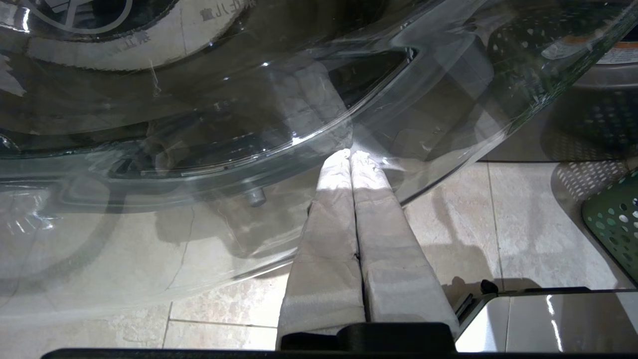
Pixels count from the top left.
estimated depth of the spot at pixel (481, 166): 0.772 metres
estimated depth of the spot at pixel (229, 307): 0.659 metres
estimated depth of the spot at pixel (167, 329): 0.643 metres
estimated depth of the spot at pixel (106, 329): 0.644 metres
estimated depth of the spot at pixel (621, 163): 0.769 metres
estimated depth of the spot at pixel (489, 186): 0.756 metres
